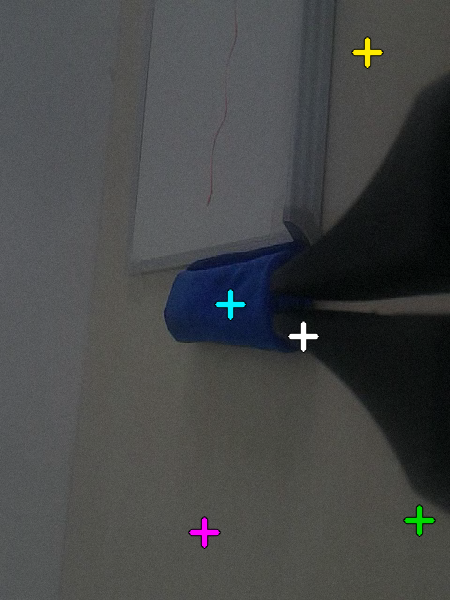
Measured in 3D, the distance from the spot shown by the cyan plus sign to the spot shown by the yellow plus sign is 0.201 m.
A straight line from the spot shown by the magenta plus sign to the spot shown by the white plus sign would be 0.371 m long.
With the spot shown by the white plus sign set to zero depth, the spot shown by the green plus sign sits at 0.163 m.
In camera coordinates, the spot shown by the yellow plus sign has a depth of 0.323 m.
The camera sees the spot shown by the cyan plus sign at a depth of 0.360 m.
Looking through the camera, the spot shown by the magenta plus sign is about 0.410 m away.
